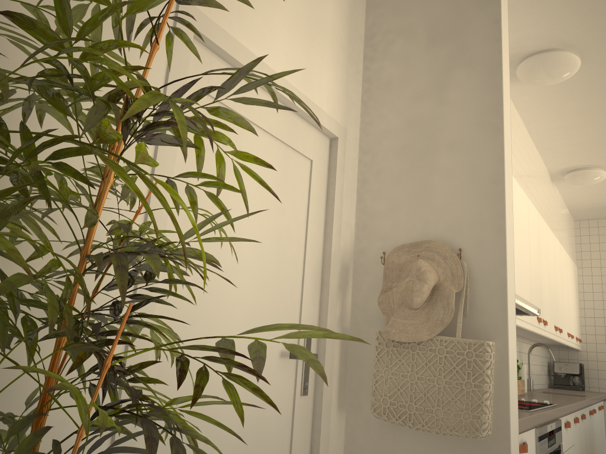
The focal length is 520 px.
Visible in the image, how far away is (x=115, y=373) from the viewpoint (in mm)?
607

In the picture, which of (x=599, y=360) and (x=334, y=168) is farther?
(x=599, y=360)

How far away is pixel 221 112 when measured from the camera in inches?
30.4

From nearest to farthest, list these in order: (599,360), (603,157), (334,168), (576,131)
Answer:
(334,168) → (576,131) → (603,157) → (599,360)

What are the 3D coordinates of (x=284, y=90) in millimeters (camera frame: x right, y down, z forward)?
(-27, -195, 772)

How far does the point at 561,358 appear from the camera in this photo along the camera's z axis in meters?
6.06

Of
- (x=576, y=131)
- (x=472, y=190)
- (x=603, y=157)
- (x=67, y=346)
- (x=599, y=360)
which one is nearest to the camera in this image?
(x=67, y=346)

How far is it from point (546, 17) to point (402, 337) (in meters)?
1.95

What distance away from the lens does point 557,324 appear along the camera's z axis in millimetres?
4552

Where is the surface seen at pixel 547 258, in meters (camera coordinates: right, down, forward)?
(2.04, 0.30, 4.37)

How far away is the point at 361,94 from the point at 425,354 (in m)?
1.17

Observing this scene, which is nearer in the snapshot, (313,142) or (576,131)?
(313,142)

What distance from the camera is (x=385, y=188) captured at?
218 centimetres

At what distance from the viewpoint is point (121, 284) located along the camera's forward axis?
562 millimetres

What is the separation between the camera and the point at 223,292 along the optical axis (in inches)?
61.2

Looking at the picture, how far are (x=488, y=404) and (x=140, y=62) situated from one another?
147 centimetres

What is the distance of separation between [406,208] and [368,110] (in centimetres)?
50

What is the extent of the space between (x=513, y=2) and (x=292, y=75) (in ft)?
4.78

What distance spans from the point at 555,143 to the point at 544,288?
3.85 feet

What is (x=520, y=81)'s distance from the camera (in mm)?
3371

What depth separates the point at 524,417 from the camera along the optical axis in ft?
6.57

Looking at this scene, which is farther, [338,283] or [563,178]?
[563,178]

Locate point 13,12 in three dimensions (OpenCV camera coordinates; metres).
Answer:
(-0.27, -0.20, 0.49)
